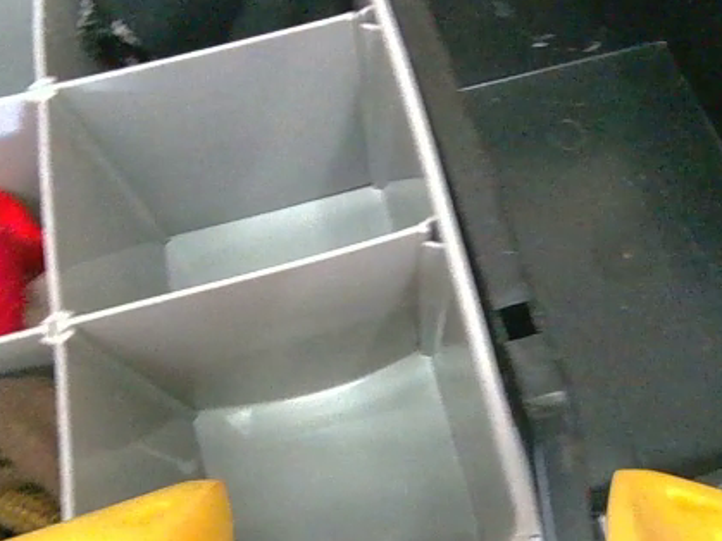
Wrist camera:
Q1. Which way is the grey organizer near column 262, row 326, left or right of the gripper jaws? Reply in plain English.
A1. To bring the tool in line with the grey organizer near column 262, row 326, nudge it left.

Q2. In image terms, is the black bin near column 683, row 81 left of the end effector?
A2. Nope.

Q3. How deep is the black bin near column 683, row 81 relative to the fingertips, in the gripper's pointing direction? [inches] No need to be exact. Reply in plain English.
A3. The remaining forward travel before the fingers are even with the black bin near column 683, row 81 is 7 in.

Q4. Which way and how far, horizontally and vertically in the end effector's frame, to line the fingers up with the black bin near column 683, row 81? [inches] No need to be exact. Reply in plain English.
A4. Aligning the claw with the black bin near column 683, row 81 in the gripper's own frame takes 4 in to the right and 1 in up.

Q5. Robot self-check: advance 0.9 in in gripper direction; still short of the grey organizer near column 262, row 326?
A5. Yep.

